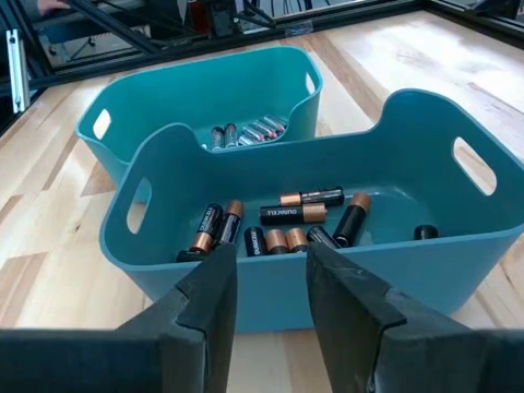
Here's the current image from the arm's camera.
> Follow the gripper's pointing line: does it get within 5 cm of the teal plastic bin seen at 390,162? (yes/no)
No
> How far is it from the fingertips to the dark battery seen at 308,213?
The straight-line distance between the gripper tips and the dark battery seen at 308,213 is 15.9 cm.
> From the tips of the fingers, how far forward along the approach axis is the teal plastic bin seen at 390,162?
Along where the gripper points, the separation between its tips and the teal plastic bin seen at 390,162 is 16.5 cm.
